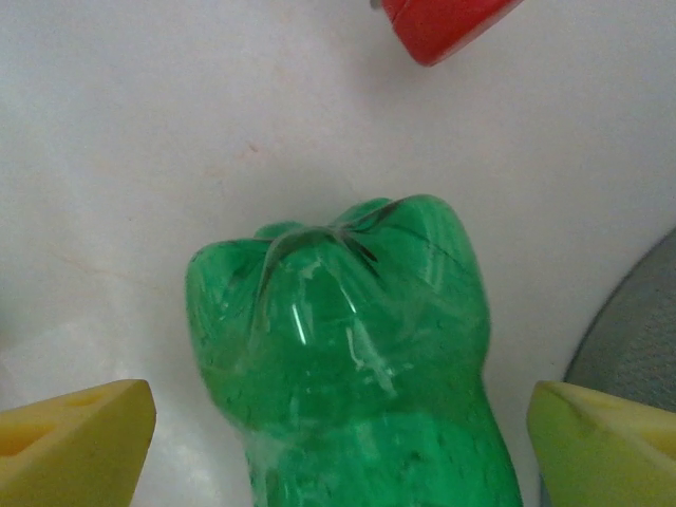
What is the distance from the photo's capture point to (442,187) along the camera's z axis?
0.122 m

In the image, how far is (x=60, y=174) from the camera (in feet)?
0.357

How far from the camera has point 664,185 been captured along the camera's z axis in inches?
5.11

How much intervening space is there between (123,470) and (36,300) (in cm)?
5.7

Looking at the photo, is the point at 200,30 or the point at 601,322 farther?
the point at 601,322

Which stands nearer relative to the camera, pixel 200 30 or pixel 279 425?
pixel 279 425

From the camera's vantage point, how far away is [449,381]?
74 mm

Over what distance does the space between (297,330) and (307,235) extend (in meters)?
0.017

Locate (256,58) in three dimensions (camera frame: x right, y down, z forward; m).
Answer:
(-0.021, -0.052, 0.111)

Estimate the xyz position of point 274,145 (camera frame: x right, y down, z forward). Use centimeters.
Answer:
(-1.7, -3.0, 11.4)

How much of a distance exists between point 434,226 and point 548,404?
4.5cm

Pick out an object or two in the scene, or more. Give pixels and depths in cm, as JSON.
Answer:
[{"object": "green bottle", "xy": [338, 350], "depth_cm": 7.0}]

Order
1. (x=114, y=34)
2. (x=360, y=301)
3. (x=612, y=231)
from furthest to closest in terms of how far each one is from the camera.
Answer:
1. (x=612, y=231)
2. (x=114, y=34)
3. (x=360, y=301)

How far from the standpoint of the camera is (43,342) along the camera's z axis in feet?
0.372

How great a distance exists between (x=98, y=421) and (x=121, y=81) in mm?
83

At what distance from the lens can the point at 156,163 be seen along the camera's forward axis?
0.111 metres

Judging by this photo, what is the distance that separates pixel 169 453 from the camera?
12.2 centimetres

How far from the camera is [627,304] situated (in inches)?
5.03
